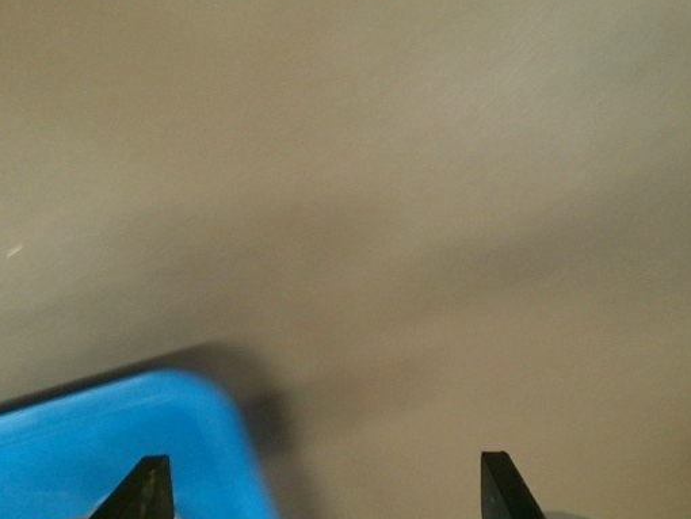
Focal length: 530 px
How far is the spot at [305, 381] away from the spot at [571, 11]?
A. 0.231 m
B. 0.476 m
A
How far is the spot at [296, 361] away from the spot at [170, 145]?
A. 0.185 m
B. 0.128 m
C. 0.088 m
B
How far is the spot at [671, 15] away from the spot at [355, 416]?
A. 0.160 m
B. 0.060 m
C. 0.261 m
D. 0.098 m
C
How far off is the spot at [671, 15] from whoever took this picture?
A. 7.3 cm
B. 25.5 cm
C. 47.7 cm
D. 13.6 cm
B
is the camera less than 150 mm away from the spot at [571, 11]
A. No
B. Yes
A
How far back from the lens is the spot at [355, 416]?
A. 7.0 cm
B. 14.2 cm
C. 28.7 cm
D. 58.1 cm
C
